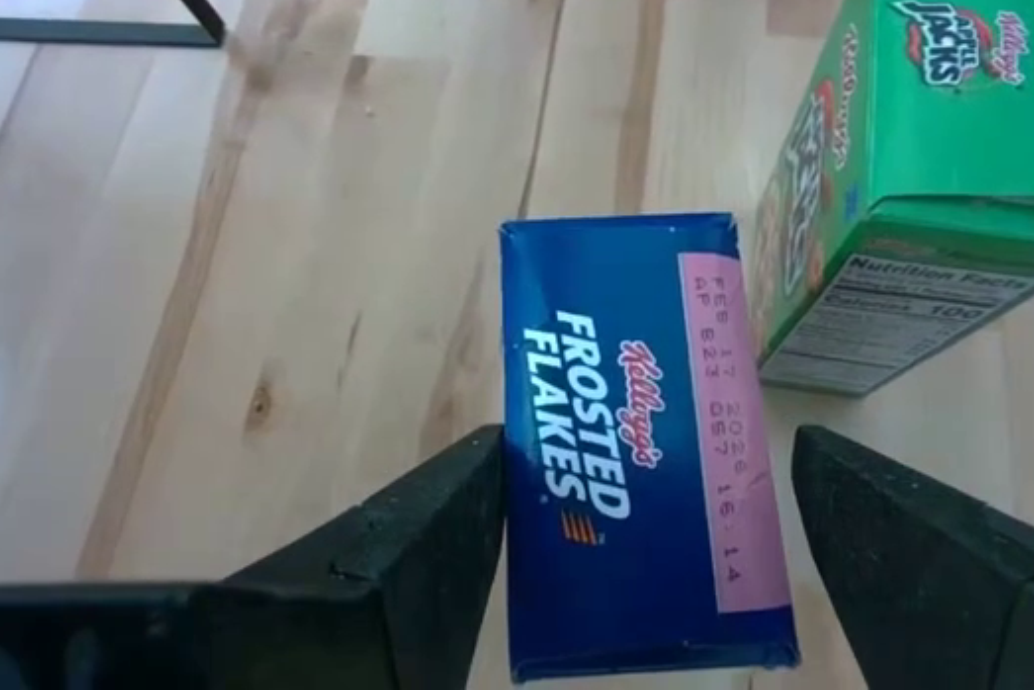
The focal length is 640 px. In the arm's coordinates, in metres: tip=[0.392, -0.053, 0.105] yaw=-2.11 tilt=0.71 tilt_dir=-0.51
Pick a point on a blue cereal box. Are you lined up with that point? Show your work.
Blue cereal box: at (649, 568)
Spot straight below the gripper: (653, 452)
Error right in the picture ≈ -0.001 m
Error up in the picture ≈ -0.019 m
Picture right, in the arm's axes = (cos(yaw), sin(yaw)) = (cos(-2.11), sin(-2.11)) = (-0.513, -0.858)
Picture up, in the arm's axes = (-sin(yaw), cos(yaw)) = (0.858, -0.513)
Move = error right × picture right + error up × picture up = -0.001 × (-0.513, -0.858) + (-0.019) × (0.858, -0.513) = (-0.016, 0.011) m
New position = tip + move = (0.392, -0.053) + (-0.016, 0.011) = (0.376, -0.042) m
Distance to move = √((-0.016)² + 0.011²) = 0.019 m
Lined up (within 0.02 m)? 0.019 < 0.02, so yes
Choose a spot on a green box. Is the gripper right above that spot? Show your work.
Green box: at (938, 202)
Spot straight below the gripper: (653, 452)
Error right in the picture ≈ 0.049 m
Error up in the picture ≈ 0.040 m
Picture right, in the arm's axes = (cos(yaw), sin(yaw)) = (cos(-2.11), sin(-2.11)) = (-0.513, -0.858)
Picture up, in the arm's axes = (-sin(yaw), cos(yaw)) = (0.858, -0.513)
Move = error right × picture right + error up × picture up = 0.049 × (-0.513, -0.858) + 0.040 × (0.858, -0.513) = (0.009, -0.063) m
New position = tip + move = (0.392, -0.053) + (0.009, -0.063) = (0.401, -0.116) m
Distance to move = √(0.009² + (-0.063)²) = 0.064 m
Lined up (within 0.02 m)? 0.064 ≥ 0.02, so no
